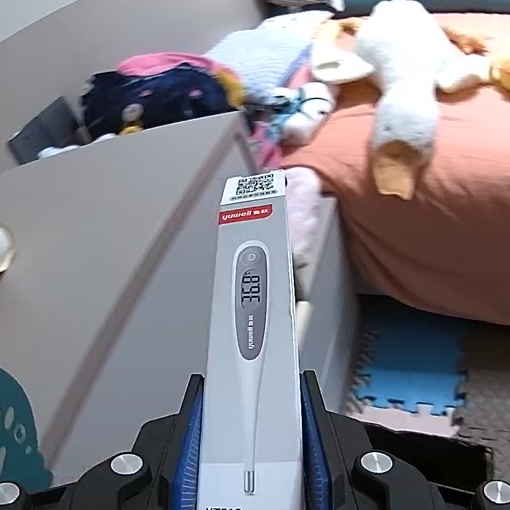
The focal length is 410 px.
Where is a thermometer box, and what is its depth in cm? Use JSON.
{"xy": [251, 472], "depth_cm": 9.1}
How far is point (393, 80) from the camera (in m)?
0.79
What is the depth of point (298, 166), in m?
0.80
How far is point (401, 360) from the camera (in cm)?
96.6
